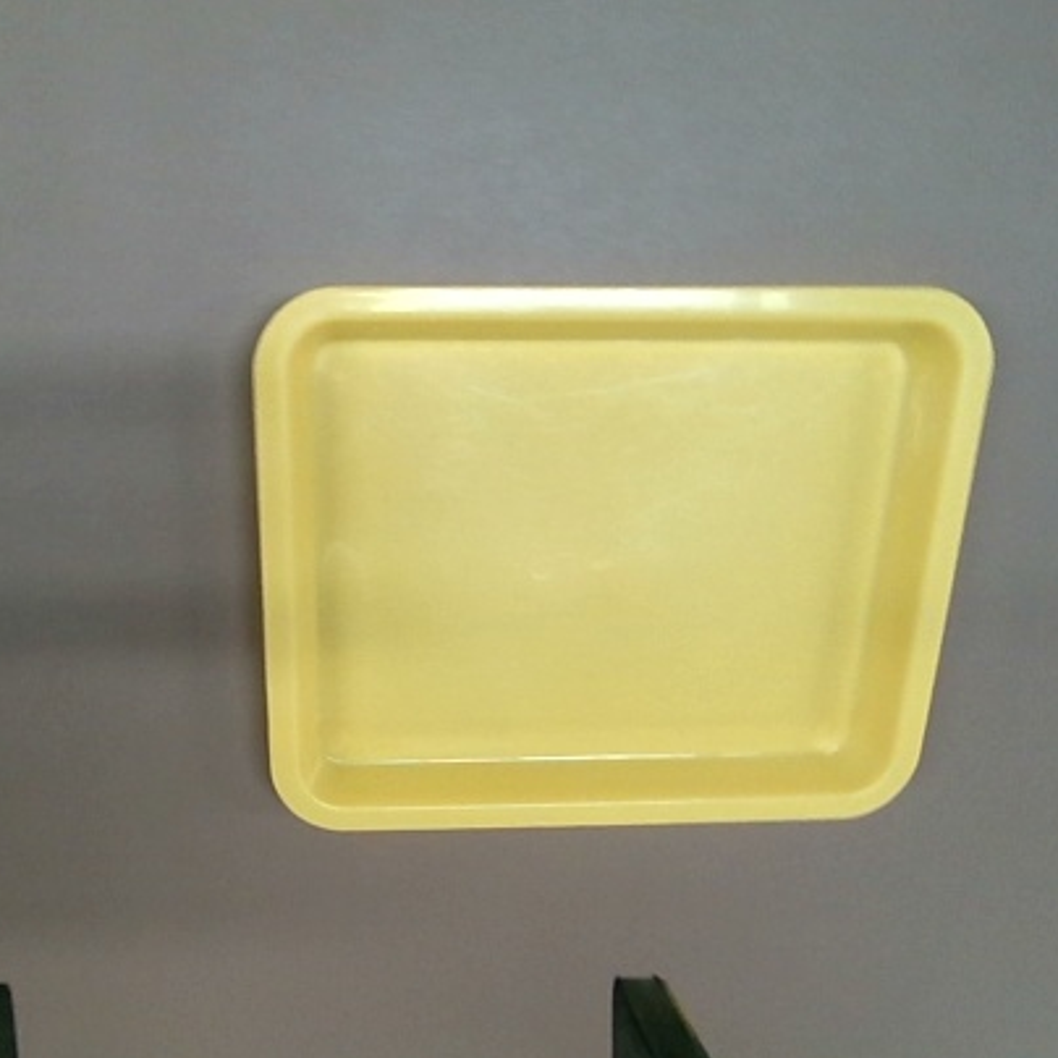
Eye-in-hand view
width of the shallow yellow plastic tray at column 299, row 546 = 34 centimeters.
the shallow yellow plastic tray at column 299, row 546 depth estimate = 48 centimeters.
